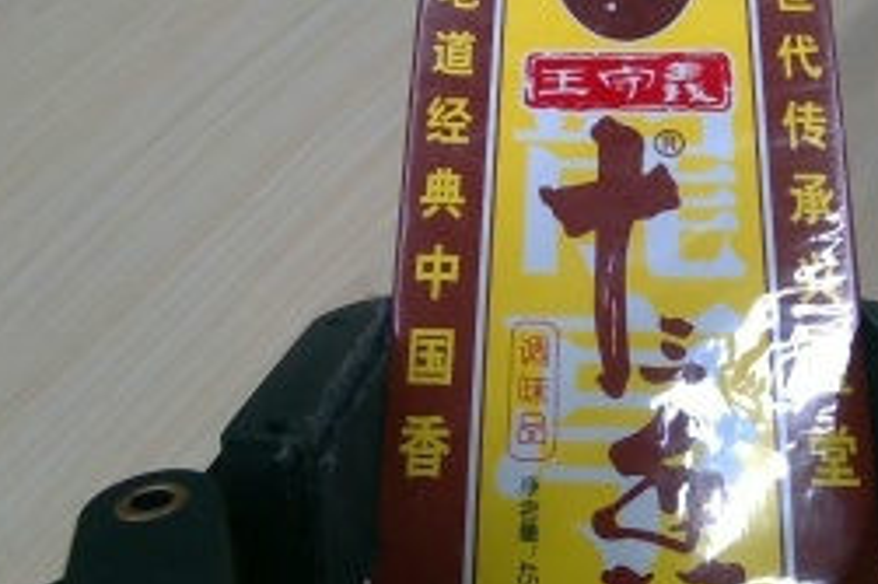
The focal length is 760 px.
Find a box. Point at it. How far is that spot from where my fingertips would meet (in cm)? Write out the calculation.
Where the fingertips would meet: pixel (617, 355), depth ~ 11.4 cm
Box: pixel (631, 487), depth ~ 8.1 cm
Forward = object depth - fingertip depth = 8.1 - 11.4 = -3.3 cm
Right of the fingertips ~ -0.1 cm
Down from the fingertips ~ 1.2 cm
Distance = sqrt(forward**2 + right**2 + down**2) = sqrt((-3.3)**2 + (-0.1)**2 + 1.2**2) = 3.5 cm
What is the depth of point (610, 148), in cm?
9.1
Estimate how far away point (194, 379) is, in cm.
22.8
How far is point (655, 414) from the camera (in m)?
0.083
